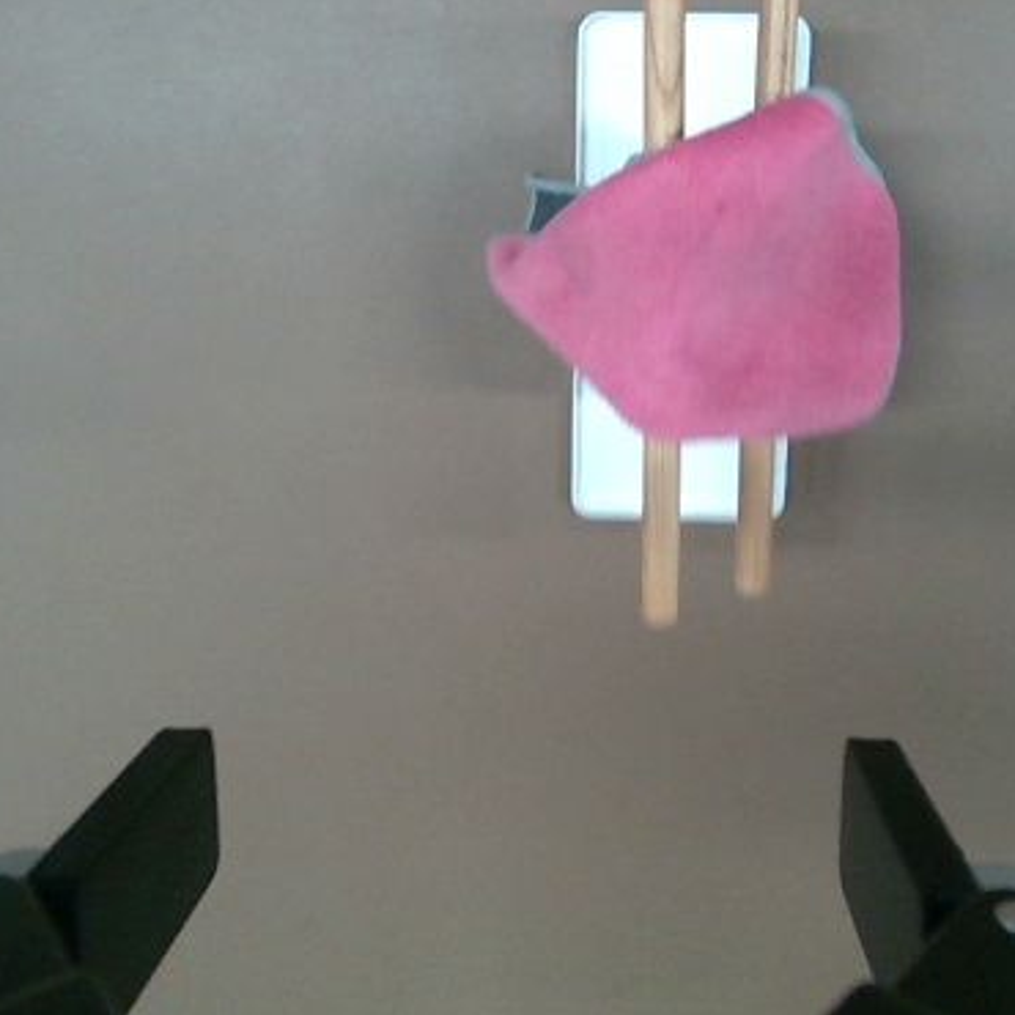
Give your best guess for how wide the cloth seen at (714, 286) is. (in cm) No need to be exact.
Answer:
14 centimeters
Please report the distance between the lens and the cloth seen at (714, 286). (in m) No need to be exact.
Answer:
0.38 meters
